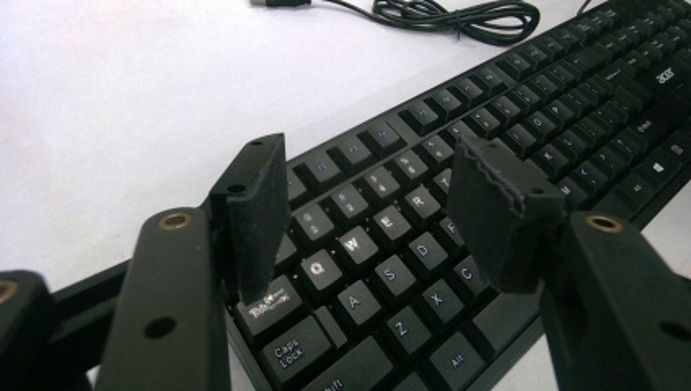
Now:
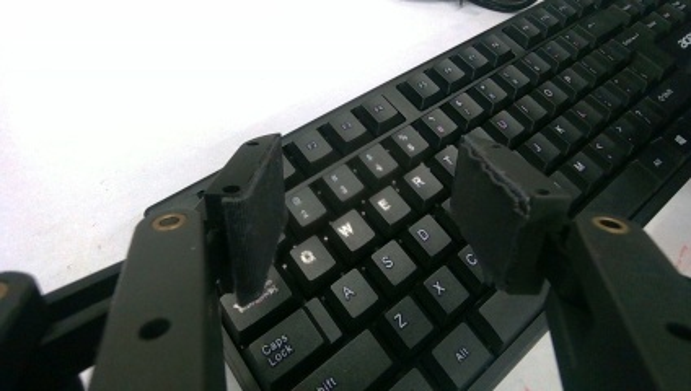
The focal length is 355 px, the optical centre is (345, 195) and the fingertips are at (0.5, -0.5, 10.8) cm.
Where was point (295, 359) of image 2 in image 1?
[305, 361]
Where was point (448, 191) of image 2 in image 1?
[445, 210]
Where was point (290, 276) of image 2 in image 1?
[301, 285]
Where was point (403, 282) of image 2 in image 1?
[403, 293]
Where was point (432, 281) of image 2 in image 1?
[430, 292]
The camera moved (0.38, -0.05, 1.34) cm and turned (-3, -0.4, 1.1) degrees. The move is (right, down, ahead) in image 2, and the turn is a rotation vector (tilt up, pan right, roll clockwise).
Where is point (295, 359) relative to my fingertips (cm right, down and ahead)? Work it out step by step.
In image 1: (305, 361)
Lens distortion: small
Without the rotation = (305, 361) rotated by (3, 0.4, -1.1) degrees = (311, 339)
Parallax in y = 339 - 359 = -20 px
Pixels from centre = 339 - 195 = 144 px
Depth = (focal length * move down - pixels from centre * move ahead) / parallax = (355 * (-0.05) - 144 * 1.34) / (-20) = (-17.75 - 192.96) / (-20) = -210.71 / (-20) = 10.5 cm
Right of the camera = (x - centre x) * depth / focal length = (295 - 345) * 10.5 / 355 = -1.5 cm
Down from the camera = (y - centre y) * depth / focal length = (359 - 195) * 10.5 / 355 = 4.9 cm
From the fingertips = (right, down, depth) - fingertips = (-1.5, 4.9, 10.5) - (0.5, -0.5, 10.8) = (-2.0, 5.4, -0.3) cm
Between the fingers? no
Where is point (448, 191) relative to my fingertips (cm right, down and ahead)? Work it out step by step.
In image 1: (445, 210)
Lens distortion: small
Without the rotation = (445, 210) rotated by (3, 0.4, -1.1) degrees = (448, 189)
Parallax in y = 189 - 191 = -2 px, too small to triangulate
Estimated depth ≈ 15.3 cm
Right of the camera = (x - centre x) * depth / focal length = (448 - 345) * 15.3 / 355 = 4.4 cm
Down from the camera = (y - centre y) * depth / focal length = (191 - 195) * 15.3 / 355 = -0.2 cm
From the fingertips = (right, down, depth) - fingertips = (4.4, -0.2, 15.3) - (0.5, -0.5, 10.8) = (3.9, 0.3, 4.5) cm
Between the fingers? no
